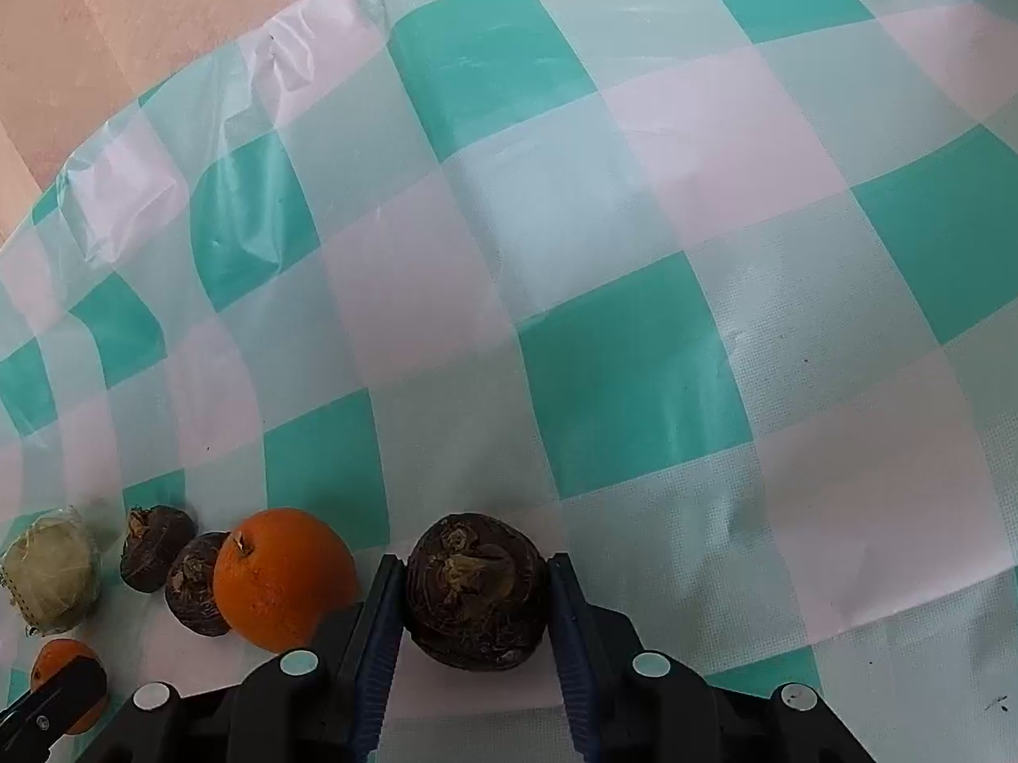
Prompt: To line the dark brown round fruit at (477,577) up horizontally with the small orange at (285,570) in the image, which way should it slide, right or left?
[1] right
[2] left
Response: [2] left

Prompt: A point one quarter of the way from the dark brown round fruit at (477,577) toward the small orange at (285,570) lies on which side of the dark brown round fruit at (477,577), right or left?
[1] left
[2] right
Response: [1] left

